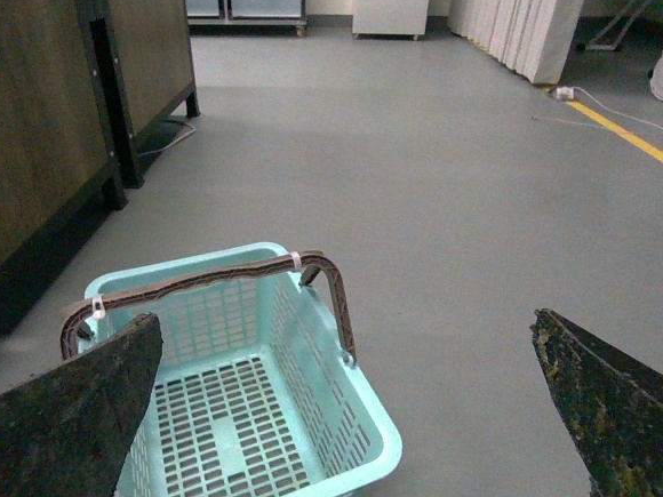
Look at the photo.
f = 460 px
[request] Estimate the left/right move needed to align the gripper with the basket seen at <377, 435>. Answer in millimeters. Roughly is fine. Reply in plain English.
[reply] Should be 66 mm to the right.
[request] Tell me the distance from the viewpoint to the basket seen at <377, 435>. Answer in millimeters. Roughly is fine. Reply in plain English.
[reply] 423 mm or so.
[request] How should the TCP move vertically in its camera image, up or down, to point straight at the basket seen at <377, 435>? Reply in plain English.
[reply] It's down.
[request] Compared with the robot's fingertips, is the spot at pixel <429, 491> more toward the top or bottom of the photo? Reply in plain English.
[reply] The spot at pixel <429, 491> is nearer the bottom of the photo than the robot's fingertips.
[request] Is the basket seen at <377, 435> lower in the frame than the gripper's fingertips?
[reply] Yes.
